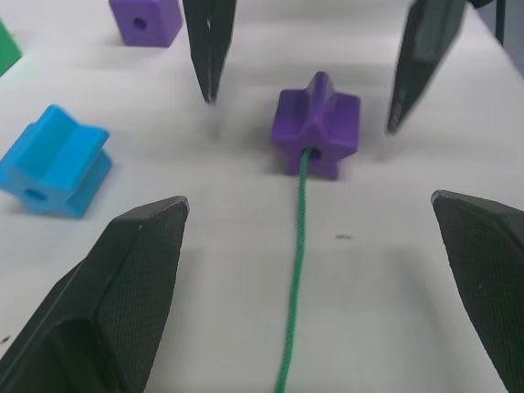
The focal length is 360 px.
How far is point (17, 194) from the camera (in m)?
0.118
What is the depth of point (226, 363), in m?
0.097
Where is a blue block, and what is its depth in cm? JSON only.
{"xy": [56, 166], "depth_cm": 11.6}
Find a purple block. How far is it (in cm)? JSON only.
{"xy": [318, 118], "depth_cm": 12.0}
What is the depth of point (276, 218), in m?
0.126
